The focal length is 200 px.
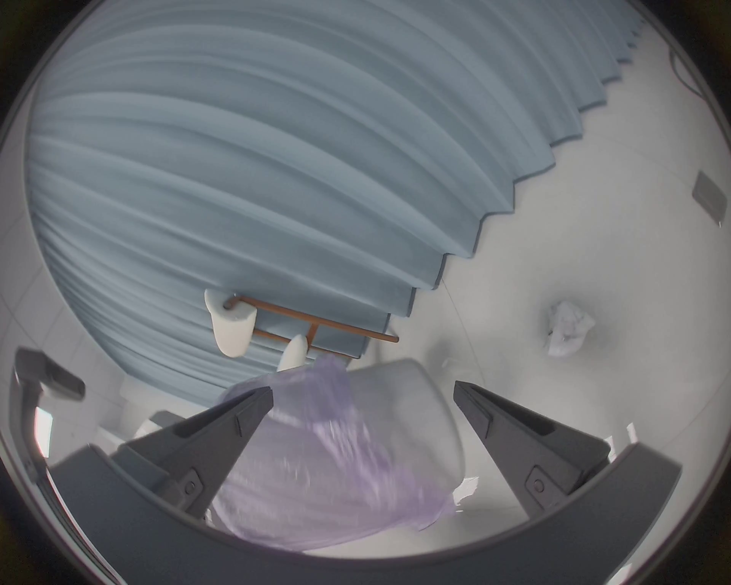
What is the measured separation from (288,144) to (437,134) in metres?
0.376

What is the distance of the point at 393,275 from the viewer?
793 mm

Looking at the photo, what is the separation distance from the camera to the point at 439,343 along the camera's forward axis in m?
0.657

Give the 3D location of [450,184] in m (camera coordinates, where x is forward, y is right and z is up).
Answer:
(0.543, 0.268, 0.337)

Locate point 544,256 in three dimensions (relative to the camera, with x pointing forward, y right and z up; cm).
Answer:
(42.1, 49.0, 10.0)

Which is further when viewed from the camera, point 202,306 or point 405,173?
point 202,306

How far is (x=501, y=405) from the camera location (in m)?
0.062

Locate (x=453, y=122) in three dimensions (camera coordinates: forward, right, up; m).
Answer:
(0.361, 0.214, 0.412)

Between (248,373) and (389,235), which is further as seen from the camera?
(248,373)

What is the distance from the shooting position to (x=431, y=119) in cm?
36.6

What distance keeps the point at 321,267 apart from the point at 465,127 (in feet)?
1.966

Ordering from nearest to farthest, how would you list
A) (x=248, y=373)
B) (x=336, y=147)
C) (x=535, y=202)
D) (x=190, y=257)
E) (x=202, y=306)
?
(x=336, y=147) < (x=535, y=202) < (x=190, y=257) < (x=202, y=306) < (x=248, y=373)

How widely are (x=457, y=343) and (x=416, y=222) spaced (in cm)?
40.4

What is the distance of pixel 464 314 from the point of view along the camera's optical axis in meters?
0.607

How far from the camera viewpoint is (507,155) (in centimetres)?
44.8

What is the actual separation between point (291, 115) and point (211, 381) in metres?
2.064

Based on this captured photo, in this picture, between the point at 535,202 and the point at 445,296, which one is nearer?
the point at 535,202

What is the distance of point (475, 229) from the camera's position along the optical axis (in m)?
0.624

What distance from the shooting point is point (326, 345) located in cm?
99.8

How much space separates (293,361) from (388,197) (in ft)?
1.909

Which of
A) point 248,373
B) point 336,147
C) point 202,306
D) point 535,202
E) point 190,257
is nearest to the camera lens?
point 336,147

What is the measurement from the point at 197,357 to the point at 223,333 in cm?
77.1

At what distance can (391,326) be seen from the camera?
94.5cm
